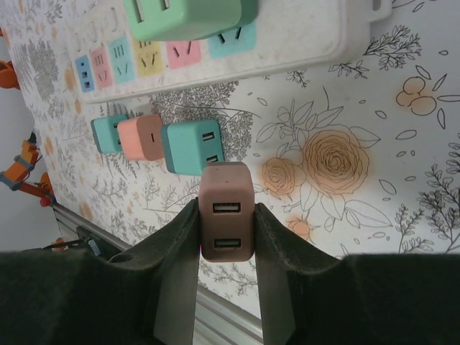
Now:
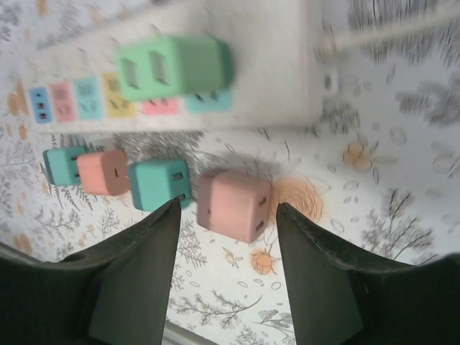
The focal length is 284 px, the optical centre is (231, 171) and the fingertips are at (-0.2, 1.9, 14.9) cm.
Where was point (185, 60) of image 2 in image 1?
out of view
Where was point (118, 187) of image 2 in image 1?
[154, 152]
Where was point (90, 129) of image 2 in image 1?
[126, 93]
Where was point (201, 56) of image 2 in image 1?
out of view
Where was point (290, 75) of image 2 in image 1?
out of view
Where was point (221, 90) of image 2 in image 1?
[246, 25]
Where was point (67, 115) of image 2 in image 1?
[106, 80]
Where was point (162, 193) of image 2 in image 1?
[193, 156]
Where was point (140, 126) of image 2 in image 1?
[167, 83]
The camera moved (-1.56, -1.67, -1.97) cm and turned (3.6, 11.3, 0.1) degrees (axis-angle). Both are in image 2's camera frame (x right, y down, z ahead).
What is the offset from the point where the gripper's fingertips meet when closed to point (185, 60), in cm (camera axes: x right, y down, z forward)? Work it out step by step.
Same point in image 1: out of view, so can't triangulate
Depth by eye: about 12.1 cm
Right of the camera = (x - centre x) * depth / focal length = (185 - 231) * 12.1 / 284 = -2.0 cm
Down from the camera = (y - centre y) * depth / focal length = (60 - 171) * 12.1 / 284 = -4.7 cm
Offset = (right, down, depth) - fingertips = (-2.0, -4.7, 12.1) - (-0.2, 1.9, 14.9) = (-1.8, -6.6, -2.8) cm
Is that point where the fingertips would close? no
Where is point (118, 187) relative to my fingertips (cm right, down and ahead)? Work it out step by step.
Same point in image 1: (154, 152)
Lens distortion: small
Without the rotation = (154, 152) rotated by (-3.6, -11.3, -0.1) degrees = (90, 169)
Disparity in x = 90 - 118 = -28 px
Pixels from centre = 90 - 231 = -141 px
Depth = (focal length * move right - pixels from centre * move ahead) / disparity = (284 * (-1.56) - (-141) * (-1.97)) / (-28) = (-443.04 - 277.77) / (-28) = -720.81 / (-28) = 25.7 cm
Right of the camera = (x - centre x) * depth / focal length = (118 - 231) * 25.7 / 284 = -10.2 cm
Down from the camera = (y - centre y) * depth / focal length = (187 - 171) * 25.7 / 284 = 1.4 cm
Offset = (right, down, depth) - fingertips = (-10.2, 1.4, 25.7) - (-0.2, 1.9, 14.9) = (-10.0, -0.5, 10.8) cm
Is that point where the fingertips would close? no
